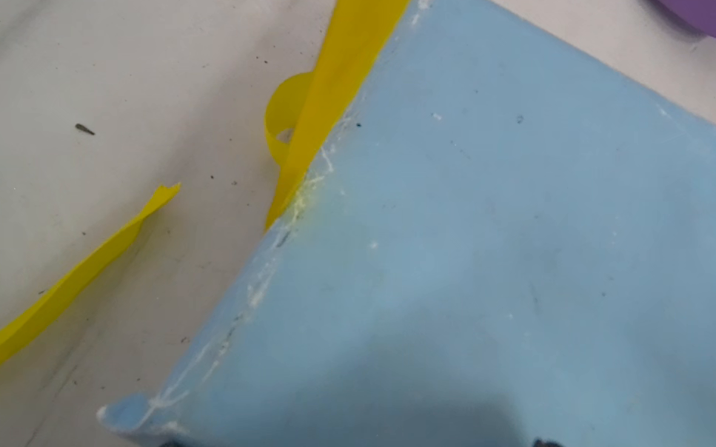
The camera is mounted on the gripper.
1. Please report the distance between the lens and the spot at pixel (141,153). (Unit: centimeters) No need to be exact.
19 centimeters
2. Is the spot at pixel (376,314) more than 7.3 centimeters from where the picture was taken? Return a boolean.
true
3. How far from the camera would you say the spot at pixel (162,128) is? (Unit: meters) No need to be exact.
0.20 meters
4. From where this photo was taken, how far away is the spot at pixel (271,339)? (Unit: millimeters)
99 millimeters
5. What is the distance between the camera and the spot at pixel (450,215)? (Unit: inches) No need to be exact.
5 inches
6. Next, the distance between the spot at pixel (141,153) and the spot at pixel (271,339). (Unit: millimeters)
125 millimeters
